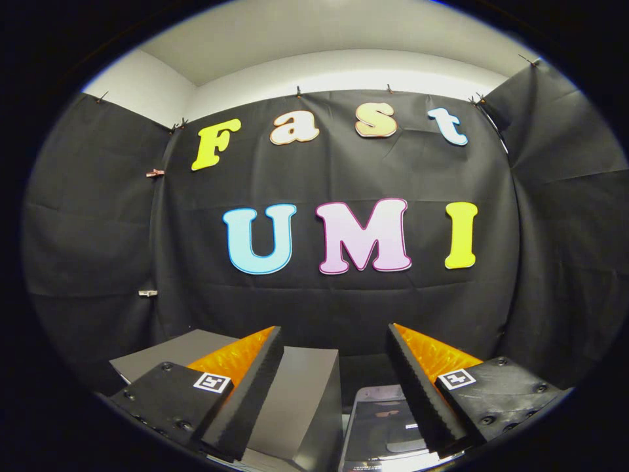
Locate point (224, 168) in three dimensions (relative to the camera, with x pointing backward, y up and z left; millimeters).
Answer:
(-944, 378, 447)

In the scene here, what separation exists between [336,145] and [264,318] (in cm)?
90.5

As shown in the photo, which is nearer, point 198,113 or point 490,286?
point 490,286

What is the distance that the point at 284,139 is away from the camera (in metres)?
0.907

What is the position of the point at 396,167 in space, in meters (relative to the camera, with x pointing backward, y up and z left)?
(-0.805, 0.331, -0.334)

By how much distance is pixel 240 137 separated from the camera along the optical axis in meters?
0.953

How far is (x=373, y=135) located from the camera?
0.839 meters

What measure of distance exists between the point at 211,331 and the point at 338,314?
0.647m

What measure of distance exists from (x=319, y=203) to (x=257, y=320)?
2.060ft

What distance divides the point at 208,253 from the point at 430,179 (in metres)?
1.047

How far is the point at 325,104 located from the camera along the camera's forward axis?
898mm

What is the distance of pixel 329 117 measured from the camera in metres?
0.879

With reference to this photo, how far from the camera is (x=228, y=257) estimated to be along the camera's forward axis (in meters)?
0.891

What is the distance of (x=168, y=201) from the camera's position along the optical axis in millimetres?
990

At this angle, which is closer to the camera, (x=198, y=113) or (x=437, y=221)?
(x=437, y=221)

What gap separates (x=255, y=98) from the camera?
0.989 metres

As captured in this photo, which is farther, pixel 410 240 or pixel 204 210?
pixel 204 210
